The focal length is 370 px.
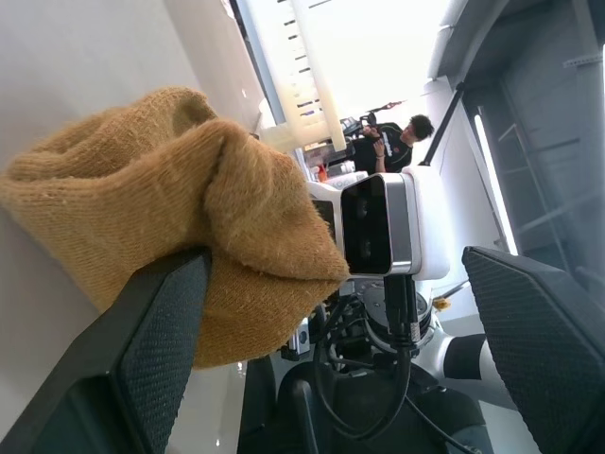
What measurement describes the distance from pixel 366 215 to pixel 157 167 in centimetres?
10.9

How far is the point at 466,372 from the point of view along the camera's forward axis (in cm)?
35.0

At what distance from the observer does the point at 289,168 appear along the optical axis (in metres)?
0.103

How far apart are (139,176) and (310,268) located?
0.056 metres

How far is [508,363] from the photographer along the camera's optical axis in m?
0.080

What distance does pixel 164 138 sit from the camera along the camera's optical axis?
0.113 meters

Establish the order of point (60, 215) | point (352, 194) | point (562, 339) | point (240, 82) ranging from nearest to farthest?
point (562, 339) → point (60, 215) → point (352, 194) → point (240, 82)

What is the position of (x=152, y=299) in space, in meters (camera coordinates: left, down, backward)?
(0.027, 0.013, -0.067)

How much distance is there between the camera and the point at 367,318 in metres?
0.311

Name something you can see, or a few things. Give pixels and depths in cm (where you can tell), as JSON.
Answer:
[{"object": "sock", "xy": [156, 203], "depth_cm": 8.2}, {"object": "person", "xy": [391, 142]}]

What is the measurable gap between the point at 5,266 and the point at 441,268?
0.454ft

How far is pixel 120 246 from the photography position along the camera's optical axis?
90 millimetres

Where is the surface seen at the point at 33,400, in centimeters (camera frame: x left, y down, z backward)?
(3.9, 2.6, -5.4)

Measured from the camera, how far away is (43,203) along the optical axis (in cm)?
8.4

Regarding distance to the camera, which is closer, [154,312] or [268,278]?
[154,312]

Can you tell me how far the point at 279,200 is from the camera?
0.104 meters

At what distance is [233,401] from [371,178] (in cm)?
15.0

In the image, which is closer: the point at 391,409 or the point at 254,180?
the point at 254,180
